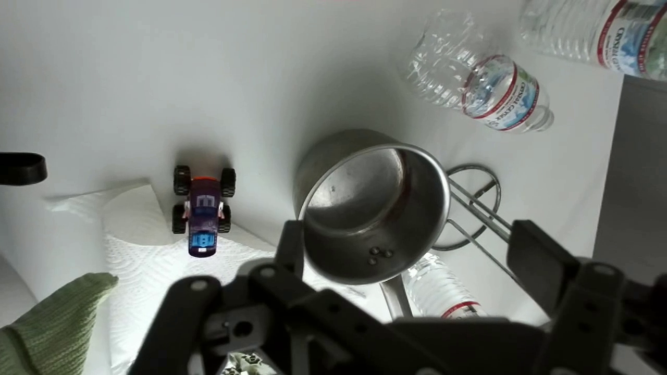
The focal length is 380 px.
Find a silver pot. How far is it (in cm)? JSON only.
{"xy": [371, 186], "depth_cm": 42.9}
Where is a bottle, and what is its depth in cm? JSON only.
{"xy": [607, 33], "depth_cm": 30.9}
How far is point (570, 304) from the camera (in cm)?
9.2
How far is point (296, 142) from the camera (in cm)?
38.2
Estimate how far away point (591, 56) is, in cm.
33.0
